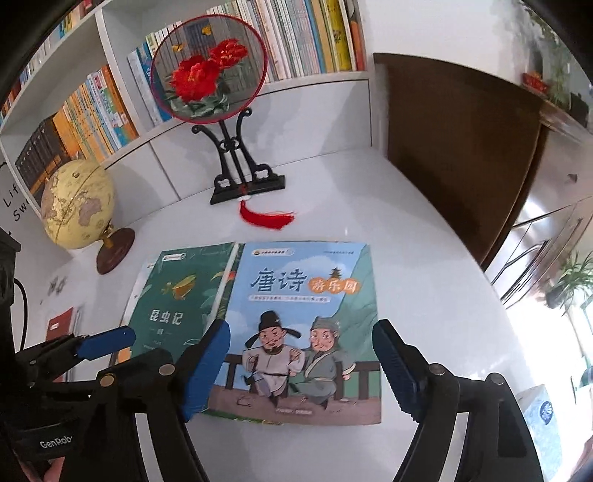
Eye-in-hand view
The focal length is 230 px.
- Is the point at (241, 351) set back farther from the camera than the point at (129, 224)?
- No.
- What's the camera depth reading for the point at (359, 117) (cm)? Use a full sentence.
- The estimated depth of the point at (359, 117) from the camera is 42.1 centimeters.
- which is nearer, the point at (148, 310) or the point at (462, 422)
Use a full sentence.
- In this photo, of the point at (148, 310) and the point at (462, 422), the one closer to the camera is the point at (462, 422).
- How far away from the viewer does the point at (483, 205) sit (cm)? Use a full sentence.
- In this image, the depth of the point at (483, 205) is roughly 23.0 centimeters.
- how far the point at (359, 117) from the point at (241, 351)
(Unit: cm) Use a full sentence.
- A straight line from the point at (359, 117) to the point at (241, 351) would be 50.0 centimeters long.
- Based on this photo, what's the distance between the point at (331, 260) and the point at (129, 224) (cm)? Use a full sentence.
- A string stretched from the point at (331, 260) to the point at (129, 224) would measure 55.0 centimeters.
